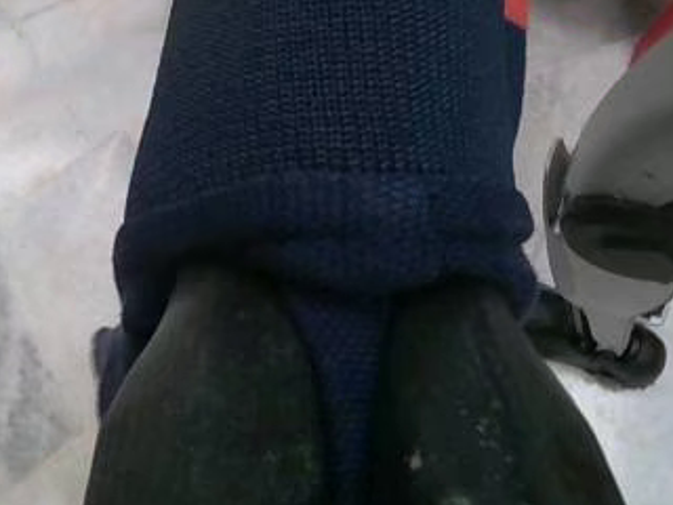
1. Give the depth of point 68,62 relative to the camera.
(A) 1.843 m (B) 0.886 m (C) 1.278 m (D) 2.657 m
(B) 0.886 m
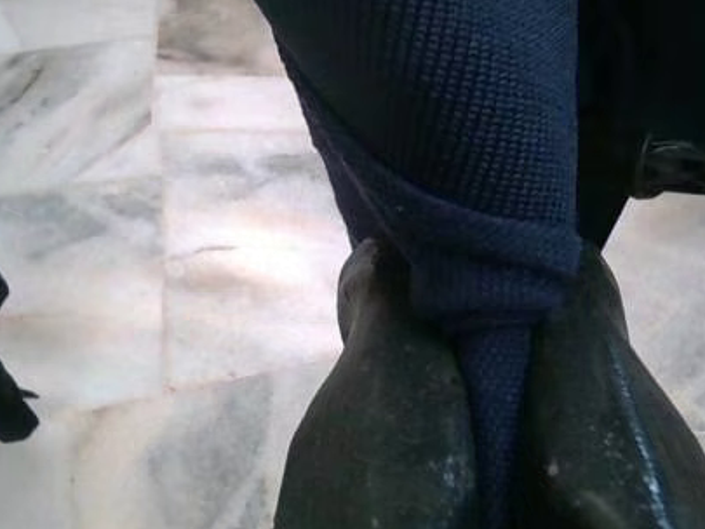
2. Give the depth of point 409,23 relative to the camera.
(A) 0.115 m (B) 0.061 m
(B) 0.061 m
